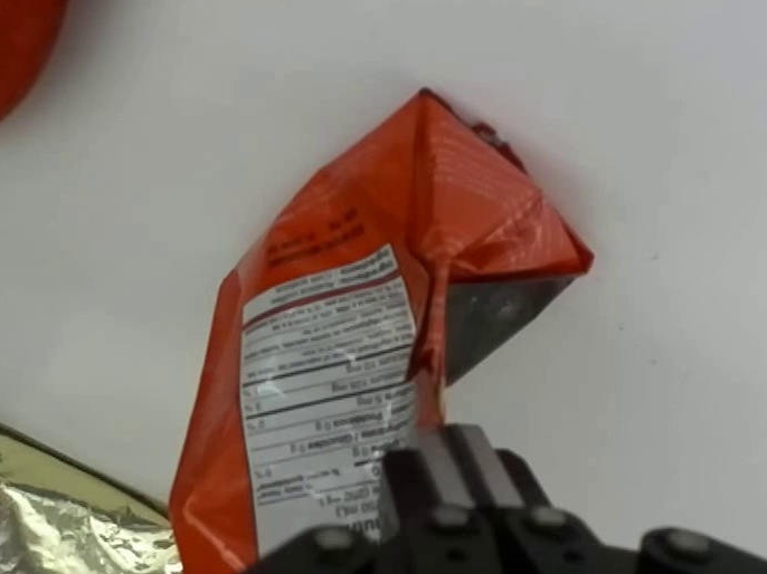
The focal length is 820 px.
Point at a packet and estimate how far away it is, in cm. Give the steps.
Position in the image: (424, 218)
Edges: (183, 558), (505, 147)
Span in pixels = sqrt((505 - 183)**2 + (558 - 147)**2) = 522 px
Physical span ~ 12.3 cm
Depth = focal length * physical span / span in pixels = 820 * 12.3 / 522 = 19.3 cm
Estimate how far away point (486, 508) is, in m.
0.137
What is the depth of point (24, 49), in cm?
23.7
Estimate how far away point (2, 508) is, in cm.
45.4
